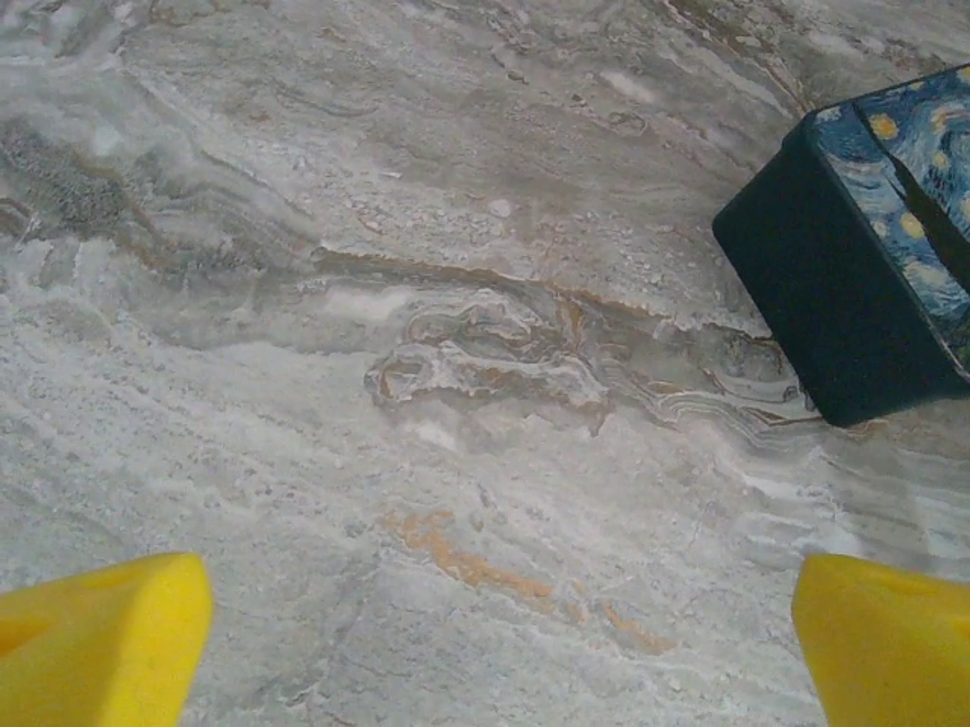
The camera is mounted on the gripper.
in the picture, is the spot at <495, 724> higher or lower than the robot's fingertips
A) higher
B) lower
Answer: B)
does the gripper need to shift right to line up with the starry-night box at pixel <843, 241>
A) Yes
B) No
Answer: A)
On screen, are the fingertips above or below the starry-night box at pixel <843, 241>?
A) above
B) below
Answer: B)
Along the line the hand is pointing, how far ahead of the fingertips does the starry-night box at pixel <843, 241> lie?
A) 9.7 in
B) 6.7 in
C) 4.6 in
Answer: B)
